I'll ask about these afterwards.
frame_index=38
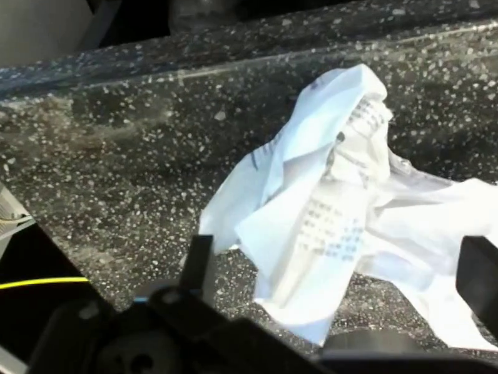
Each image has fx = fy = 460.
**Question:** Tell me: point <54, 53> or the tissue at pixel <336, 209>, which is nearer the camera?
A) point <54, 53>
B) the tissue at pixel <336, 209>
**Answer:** B)

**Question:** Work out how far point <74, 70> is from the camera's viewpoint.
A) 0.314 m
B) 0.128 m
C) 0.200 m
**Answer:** C)

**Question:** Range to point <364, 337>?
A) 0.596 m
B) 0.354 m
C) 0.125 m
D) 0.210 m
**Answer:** B)

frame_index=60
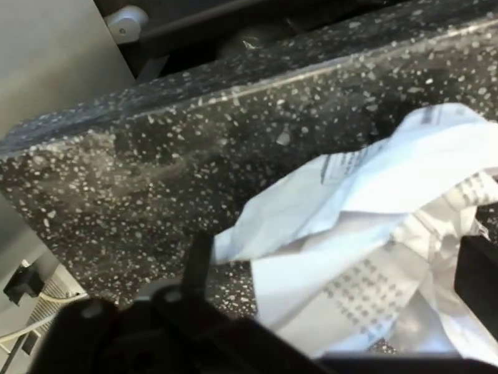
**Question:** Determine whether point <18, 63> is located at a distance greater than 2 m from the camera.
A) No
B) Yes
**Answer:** A)

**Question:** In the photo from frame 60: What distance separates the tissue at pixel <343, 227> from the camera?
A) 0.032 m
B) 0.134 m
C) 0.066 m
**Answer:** B)

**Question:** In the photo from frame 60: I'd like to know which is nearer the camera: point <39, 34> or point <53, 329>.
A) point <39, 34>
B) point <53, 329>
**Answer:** B)

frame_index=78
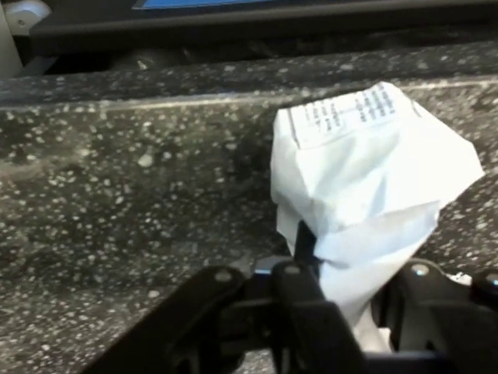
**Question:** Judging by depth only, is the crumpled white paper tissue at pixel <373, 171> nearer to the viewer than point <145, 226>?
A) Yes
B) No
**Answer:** A)

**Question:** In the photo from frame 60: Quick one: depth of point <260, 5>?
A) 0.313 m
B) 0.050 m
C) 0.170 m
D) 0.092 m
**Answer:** A)

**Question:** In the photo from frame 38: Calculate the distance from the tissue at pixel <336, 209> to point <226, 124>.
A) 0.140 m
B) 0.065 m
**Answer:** B)

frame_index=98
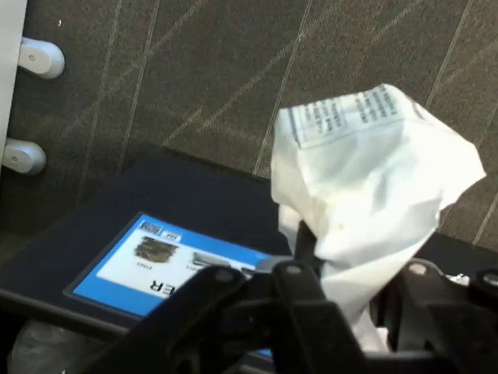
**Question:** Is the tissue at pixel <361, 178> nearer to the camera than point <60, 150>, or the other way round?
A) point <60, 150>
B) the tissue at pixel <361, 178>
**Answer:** B)

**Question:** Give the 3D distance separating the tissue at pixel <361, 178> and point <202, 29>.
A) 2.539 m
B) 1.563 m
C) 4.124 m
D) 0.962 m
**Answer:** D)

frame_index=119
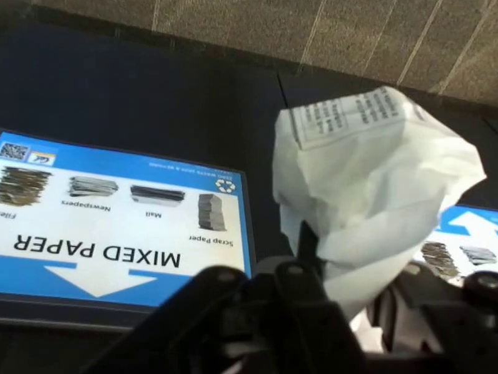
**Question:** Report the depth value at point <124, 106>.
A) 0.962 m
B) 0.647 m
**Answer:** B)

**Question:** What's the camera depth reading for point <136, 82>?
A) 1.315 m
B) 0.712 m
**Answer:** B)

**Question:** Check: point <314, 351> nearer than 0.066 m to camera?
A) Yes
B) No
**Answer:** B)

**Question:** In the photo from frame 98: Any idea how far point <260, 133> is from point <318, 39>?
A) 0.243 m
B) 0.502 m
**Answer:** A)

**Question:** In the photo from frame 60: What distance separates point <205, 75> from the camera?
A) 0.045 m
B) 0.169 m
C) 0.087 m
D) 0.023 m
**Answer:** B)

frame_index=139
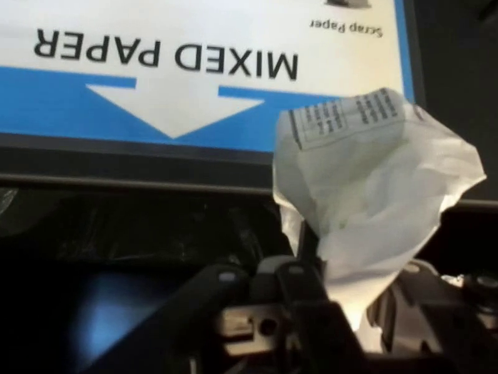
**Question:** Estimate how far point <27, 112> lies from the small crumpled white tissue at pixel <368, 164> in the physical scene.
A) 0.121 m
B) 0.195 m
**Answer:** B)

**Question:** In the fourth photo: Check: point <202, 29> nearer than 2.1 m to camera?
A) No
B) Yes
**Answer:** B)

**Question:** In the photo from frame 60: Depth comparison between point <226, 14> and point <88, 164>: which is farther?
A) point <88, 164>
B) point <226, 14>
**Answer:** B)

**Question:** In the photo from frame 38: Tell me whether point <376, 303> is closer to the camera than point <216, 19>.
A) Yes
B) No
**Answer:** A)

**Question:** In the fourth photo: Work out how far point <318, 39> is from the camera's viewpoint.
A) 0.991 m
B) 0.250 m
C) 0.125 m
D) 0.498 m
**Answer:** A)

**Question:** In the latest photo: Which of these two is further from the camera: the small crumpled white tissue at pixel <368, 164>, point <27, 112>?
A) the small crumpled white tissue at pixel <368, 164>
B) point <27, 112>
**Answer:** B)

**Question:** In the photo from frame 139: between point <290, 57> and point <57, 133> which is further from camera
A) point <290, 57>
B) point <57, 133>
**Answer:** A)

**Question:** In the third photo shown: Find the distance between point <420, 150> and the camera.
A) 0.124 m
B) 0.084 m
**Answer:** A)

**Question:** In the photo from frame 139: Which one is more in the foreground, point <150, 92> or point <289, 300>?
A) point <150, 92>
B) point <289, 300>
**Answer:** B)

